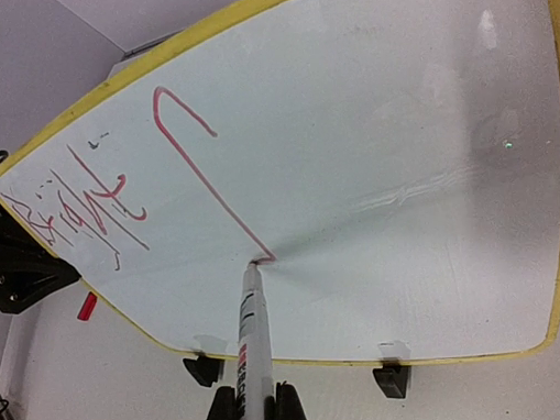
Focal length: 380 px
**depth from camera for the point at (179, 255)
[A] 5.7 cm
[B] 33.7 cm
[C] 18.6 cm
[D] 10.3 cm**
[C]

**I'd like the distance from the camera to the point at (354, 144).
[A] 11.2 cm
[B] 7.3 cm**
[A]

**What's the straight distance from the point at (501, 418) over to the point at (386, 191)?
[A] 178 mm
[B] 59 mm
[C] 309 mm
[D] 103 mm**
[A]

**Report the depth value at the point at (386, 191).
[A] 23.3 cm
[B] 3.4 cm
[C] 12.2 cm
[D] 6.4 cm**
[C]

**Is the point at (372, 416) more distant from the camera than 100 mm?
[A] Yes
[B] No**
[A]

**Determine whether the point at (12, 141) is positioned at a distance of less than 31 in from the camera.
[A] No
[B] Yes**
[B]

